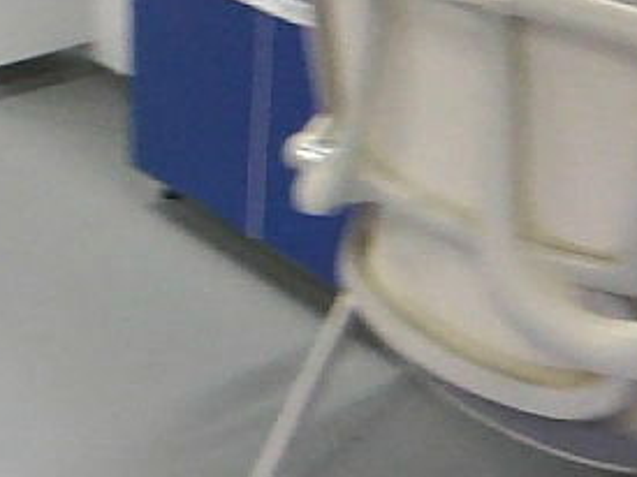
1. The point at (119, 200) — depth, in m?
About 2.331 m.
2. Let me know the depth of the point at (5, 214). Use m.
2.263 m, roughly.
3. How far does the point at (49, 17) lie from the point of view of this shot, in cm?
About 274.7 cm from the camera.
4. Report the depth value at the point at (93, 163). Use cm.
Estimated at 247.5 cm.
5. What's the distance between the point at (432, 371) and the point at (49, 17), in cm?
Close to 190.2 cm.
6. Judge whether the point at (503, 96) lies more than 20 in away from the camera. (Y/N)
Y
